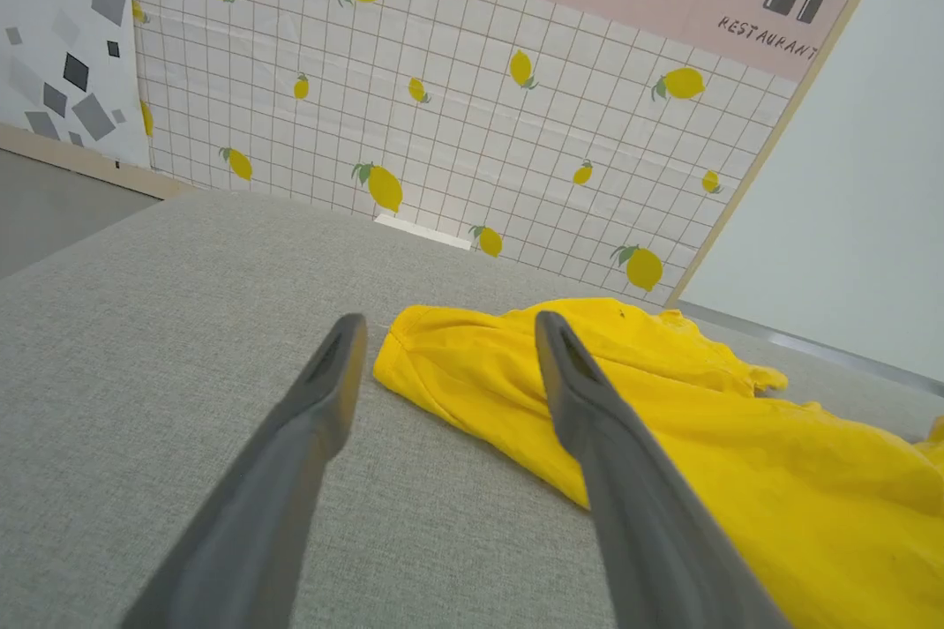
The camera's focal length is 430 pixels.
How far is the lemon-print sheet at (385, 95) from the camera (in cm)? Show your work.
Actual size ≈ 122.0 cm
Edge pixels: (137, 30), (736, 188)
Apparent size = √((736 − 137)² + (188 − 30)²) = 619 px
Distance from the camera = focal length × actual size ÷ apparent size = 430 × 122.0 ÷ 619 = 84.7 cm
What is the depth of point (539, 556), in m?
0.19
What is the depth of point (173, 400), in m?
0.22
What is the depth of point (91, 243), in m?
0.33
